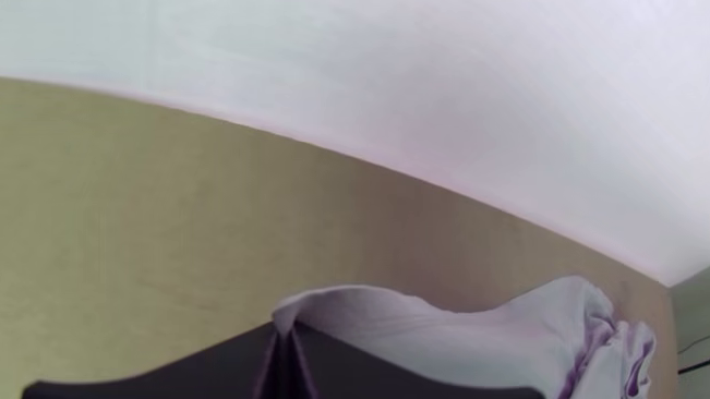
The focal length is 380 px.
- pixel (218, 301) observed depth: 21 centimetres.
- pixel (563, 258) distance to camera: 40 centimetres.
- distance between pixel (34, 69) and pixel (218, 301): 25 centimetres.
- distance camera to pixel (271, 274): 24 centimetres.
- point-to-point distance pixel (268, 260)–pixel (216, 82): 14 centimetres.
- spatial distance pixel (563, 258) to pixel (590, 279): 7 centimetres.
